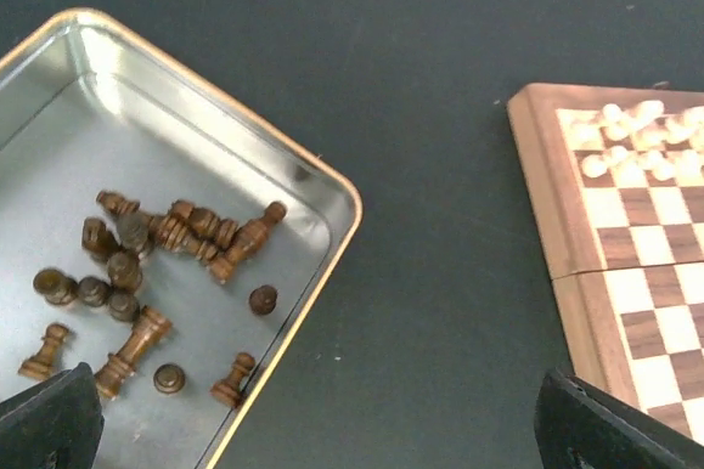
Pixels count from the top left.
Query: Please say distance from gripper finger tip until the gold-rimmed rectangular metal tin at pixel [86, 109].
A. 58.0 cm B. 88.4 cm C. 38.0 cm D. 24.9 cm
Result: D. 24.9 cm
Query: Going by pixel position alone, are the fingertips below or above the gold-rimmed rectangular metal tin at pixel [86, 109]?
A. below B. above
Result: A. below
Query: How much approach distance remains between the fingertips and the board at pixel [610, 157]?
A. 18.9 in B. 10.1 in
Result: B. 10.1 in
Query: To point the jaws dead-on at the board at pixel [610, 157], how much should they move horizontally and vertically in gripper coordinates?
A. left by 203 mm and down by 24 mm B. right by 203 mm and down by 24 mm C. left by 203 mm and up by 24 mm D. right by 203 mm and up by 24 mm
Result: B. right by 203 mm and down by 24 mm
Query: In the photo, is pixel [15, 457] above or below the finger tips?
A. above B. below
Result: B. below
